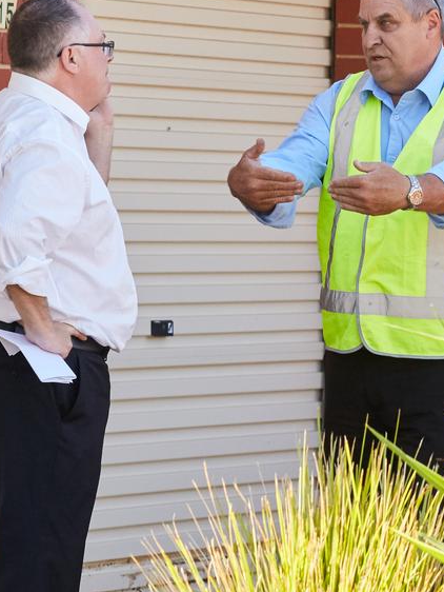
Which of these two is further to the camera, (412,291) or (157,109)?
(157,109)

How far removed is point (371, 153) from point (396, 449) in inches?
119

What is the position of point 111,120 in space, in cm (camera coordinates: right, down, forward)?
(-32, -51, 918)

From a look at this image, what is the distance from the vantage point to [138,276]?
11.7 metres

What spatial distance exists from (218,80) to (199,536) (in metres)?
1.73

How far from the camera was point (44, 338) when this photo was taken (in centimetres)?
814

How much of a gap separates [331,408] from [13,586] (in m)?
1.53

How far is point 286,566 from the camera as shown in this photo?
7102 mm

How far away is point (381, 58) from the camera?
917cm

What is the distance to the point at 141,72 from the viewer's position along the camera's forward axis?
11.5 meters

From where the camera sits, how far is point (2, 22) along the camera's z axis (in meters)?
10.3

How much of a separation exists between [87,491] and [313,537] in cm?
153

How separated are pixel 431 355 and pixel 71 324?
1.23 m

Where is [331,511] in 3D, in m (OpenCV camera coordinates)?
(0.26, 0.51, 7.50)

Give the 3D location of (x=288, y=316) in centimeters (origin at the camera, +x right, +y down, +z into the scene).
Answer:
(27, 8, 1259)

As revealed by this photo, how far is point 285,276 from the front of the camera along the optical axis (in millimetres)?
12559

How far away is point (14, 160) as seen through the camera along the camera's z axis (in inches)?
319

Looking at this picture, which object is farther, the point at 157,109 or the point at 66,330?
the point at 157,109

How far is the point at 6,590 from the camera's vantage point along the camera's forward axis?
8.33 m

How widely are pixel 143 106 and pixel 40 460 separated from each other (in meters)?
3.45

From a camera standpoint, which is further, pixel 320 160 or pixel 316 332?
pixel 316 332
